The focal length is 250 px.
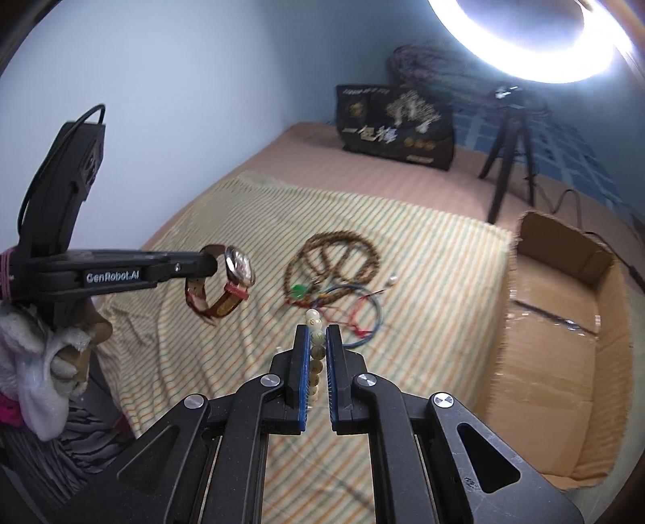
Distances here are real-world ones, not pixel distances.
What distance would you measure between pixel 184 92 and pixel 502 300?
0.630 meters

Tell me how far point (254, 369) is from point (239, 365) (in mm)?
18

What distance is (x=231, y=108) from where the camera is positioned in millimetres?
469

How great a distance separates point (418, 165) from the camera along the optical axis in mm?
410

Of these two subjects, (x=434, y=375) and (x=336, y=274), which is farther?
(x=336, y=274)

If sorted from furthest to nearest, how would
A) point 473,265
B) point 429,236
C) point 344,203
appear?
1. point 344,203
2. point 429,236
3. point 473,265

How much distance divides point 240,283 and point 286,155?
46.7 cm

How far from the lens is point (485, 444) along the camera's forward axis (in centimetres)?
4.2

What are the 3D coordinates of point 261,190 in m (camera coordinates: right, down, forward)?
(-0.105, -0.144, 0.437)

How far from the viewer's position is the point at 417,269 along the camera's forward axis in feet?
0.860

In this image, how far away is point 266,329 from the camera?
0.255m

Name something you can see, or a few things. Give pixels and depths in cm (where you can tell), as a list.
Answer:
- open cardboard box (564,323)
- small pearl (393,279): 25.4 cm
- tripod (512,149): 22.9 cm
- brown bead necklace (335,258)
- blue bangle (363,315)
- black printed box (395,125): 38.3 cm

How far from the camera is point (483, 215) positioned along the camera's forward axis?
0.300 meters

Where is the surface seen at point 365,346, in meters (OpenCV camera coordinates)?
(0.044, 0.072, 0.219)

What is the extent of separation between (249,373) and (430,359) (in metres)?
0.173

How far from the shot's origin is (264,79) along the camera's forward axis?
0.487m

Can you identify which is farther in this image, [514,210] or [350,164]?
[350,164]

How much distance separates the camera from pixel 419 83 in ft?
2.570
